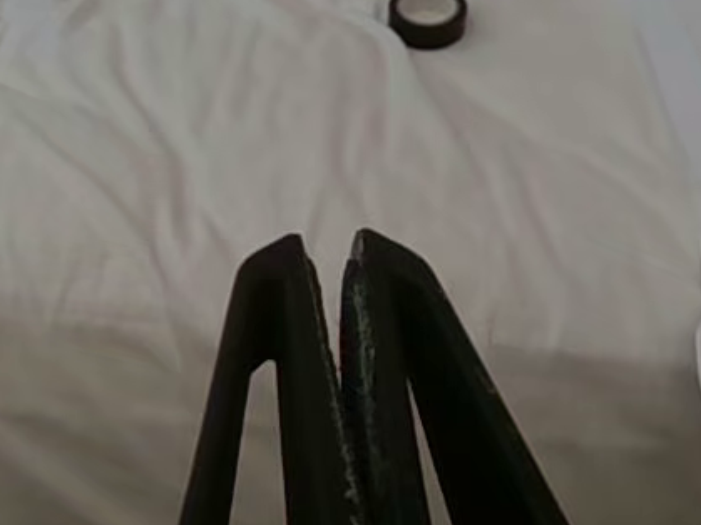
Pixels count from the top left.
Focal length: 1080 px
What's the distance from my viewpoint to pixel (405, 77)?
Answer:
Roughly 73.5 cm.
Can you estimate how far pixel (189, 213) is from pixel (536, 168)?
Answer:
Roughly 21.2 cm.
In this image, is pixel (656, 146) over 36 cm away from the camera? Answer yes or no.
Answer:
Yes.
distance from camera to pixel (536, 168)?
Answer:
Roughly 67.1 cm.
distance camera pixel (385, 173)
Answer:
Roughly 66.0 cm.
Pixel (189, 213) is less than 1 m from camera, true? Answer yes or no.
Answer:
Yes.
